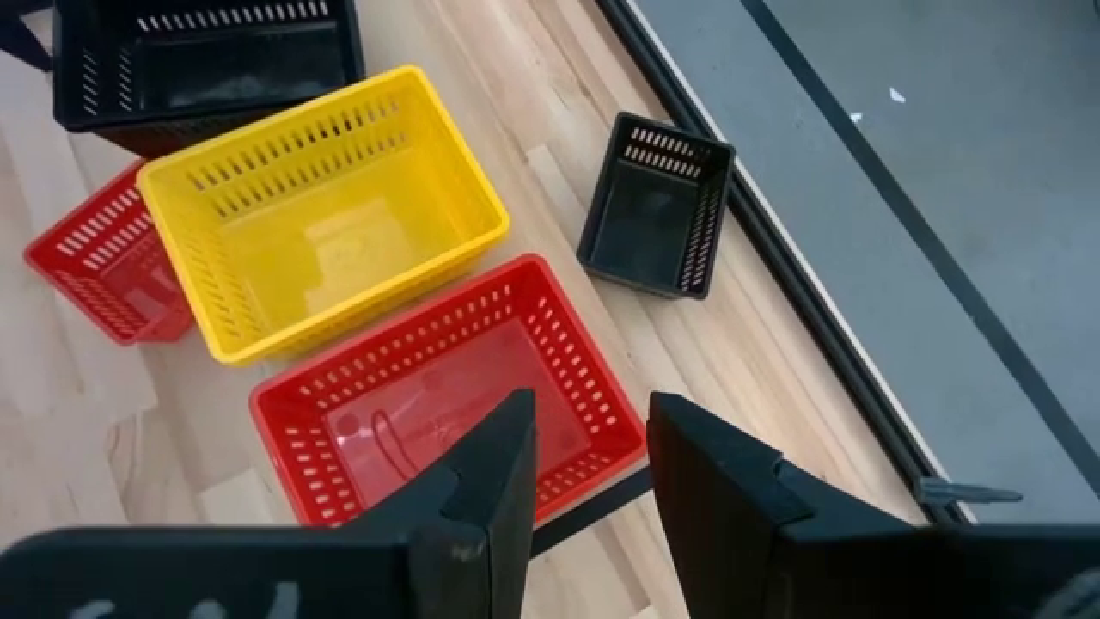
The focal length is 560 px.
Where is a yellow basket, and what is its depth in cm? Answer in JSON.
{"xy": [327, 212], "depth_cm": 33.1}
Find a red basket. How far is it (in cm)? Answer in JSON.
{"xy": [368, 411], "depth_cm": 30.2}
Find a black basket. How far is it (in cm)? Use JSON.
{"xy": [177, 69], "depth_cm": 35.7}
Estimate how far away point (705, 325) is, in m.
0.509
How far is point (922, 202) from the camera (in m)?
1.572
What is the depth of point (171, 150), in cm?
32.7
